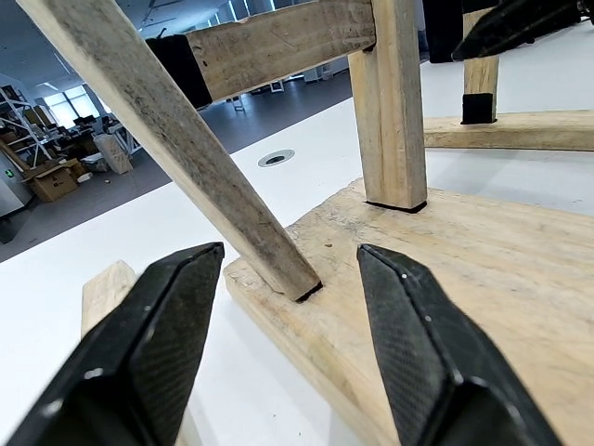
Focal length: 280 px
Of the spot at 250,410 and the standing legs at pixel 394,101, the one with the larger depth is the standing legs at pixel 394,101.
The spot at 248,234 lies at roughly 117 millimetres from the camera.
As the crow flies, the standing legs at pixel 394,101 to the spot at 456,234 is 79 millimetres.
